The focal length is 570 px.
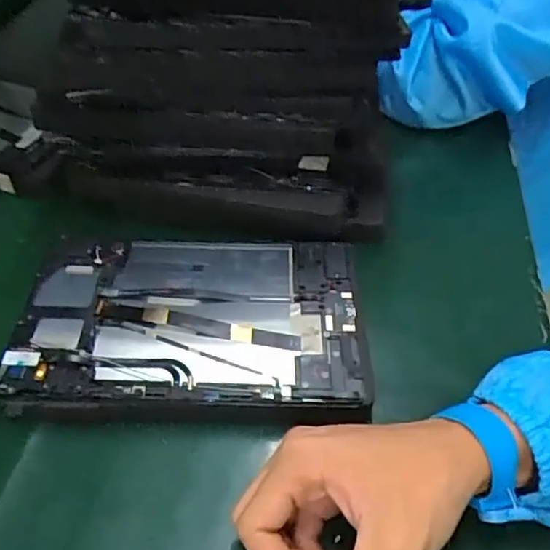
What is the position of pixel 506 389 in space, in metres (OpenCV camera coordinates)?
(0.136, 0.067, 0.338)

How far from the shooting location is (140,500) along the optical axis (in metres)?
0.349

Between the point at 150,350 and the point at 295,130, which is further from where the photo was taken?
the point at 295,130

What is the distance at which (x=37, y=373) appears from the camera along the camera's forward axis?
1.226 feet

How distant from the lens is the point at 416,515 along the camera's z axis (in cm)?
27.8

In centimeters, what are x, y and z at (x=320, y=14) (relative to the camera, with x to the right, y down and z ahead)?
(3.2, -18.4, 40.7)

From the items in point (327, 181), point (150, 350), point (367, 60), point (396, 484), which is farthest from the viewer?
point (327, 181)

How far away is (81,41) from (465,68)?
0.359 metres

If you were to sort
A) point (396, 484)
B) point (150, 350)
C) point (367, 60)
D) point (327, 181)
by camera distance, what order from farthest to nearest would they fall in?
point (327, 181)
point (367, 60)
point (150, 350)
point (396, 484)

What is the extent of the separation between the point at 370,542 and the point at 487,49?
0.465 m

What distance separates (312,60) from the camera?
430mm

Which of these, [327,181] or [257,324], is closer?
[257,324]

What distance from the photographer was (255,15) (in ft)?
1.327

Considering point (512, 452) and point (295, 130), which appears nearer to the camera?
point (512, 452)

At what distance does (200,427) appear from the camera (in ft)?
1.226

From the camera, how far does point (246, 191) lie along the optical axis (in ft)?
1.560

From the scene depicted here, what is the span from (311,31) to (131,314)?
24.2cm

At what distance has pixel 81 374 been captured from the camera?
0.374 meters

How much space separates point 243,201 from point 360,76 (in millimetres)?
134

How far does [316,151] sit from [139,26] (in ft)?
0.534

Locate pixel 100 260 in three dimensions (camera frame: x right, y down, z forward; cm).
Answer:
(-13.6, -1.1, 44.8)

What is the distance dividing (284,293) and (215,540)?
0.579 feet

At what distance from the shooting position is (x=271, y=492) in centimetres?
29.0
